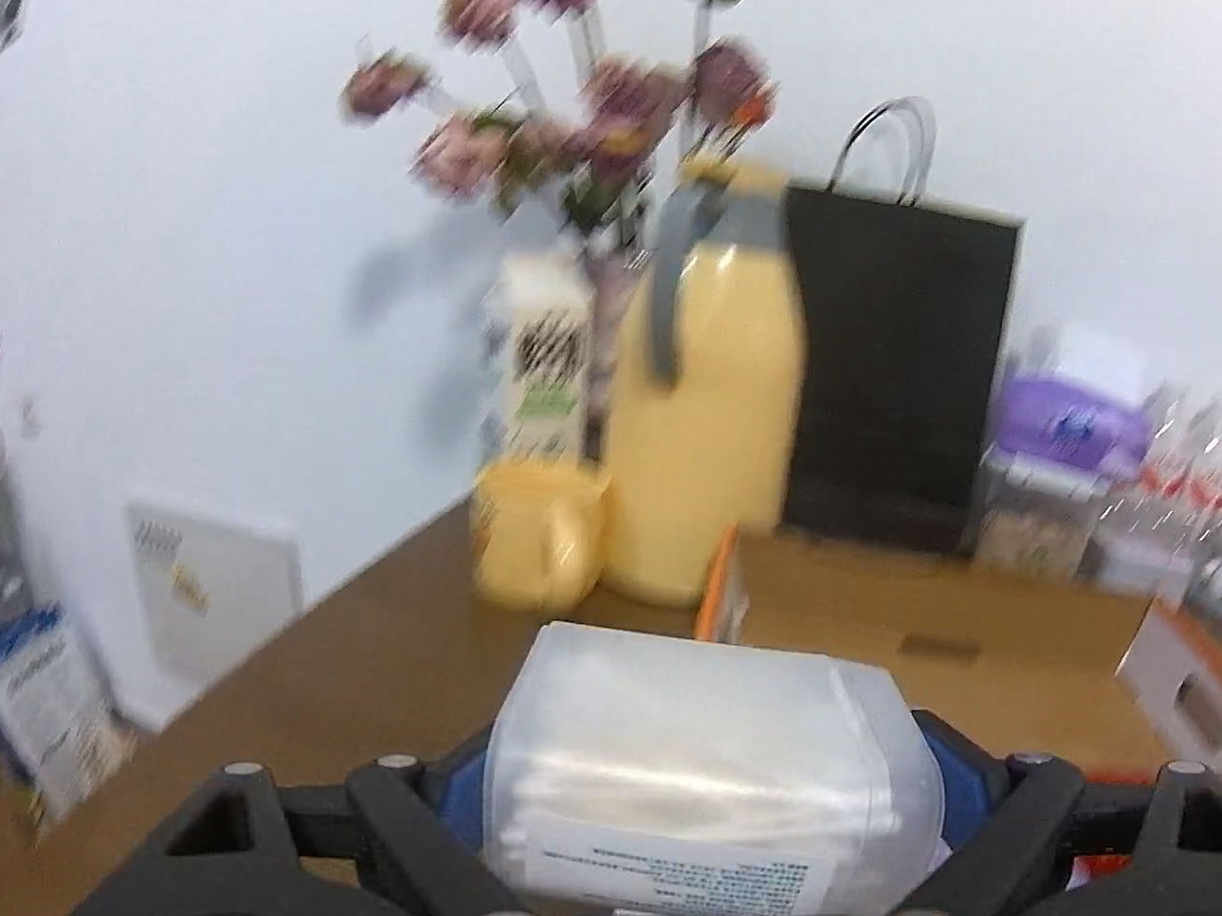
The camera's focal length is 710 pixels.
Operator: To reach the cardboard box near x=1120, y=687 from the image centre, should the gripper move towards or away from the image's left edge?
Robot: away from
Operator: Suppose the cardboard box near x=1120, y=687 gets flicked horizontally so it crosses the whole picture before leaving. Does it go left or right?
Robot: left
